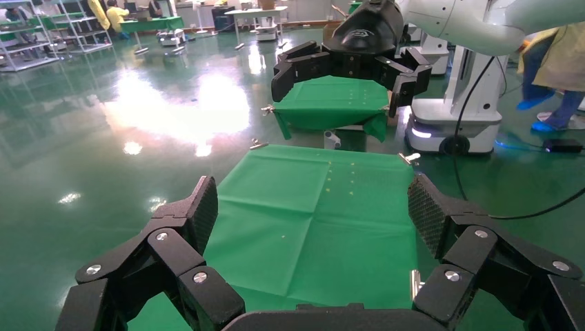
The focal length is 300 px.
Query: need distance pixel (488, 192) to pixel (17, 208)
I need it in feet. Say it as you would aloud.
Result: nine feet
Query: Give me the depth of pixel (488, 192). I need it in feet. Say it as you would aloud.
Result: five feet
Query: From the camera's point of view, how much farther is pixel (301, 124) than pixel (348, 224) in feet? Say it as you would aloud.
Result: two feet
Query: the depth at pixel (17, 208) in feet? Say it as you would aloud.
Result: six feet
